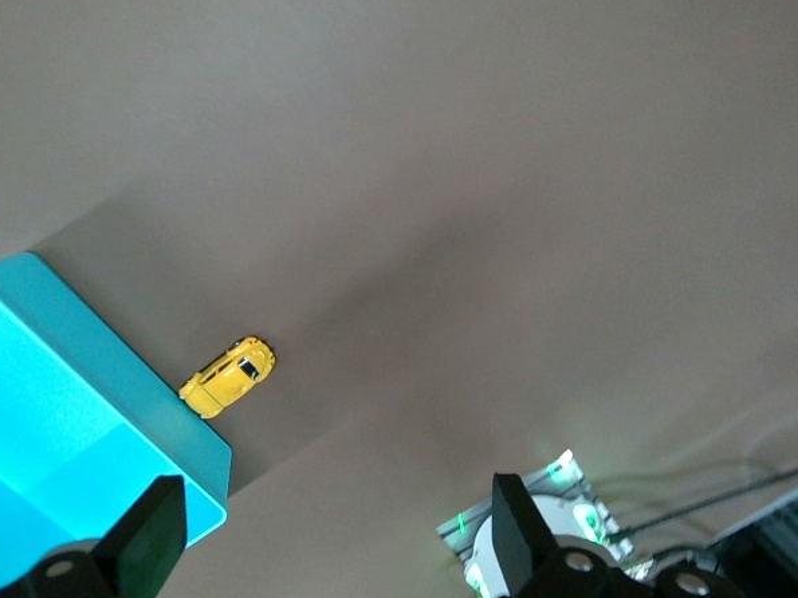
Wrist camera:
Q1. Is the robot's tool lined up with the yellow beetle car, allowing 5 cm of error? Answer in JSON.
A1. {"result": false}

Q2. How far forward, along the gripper's axis, is the yellow beetle car from the tips of the jaws, in centimetres? Answer in JSON.
A2. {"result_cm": 36.3}

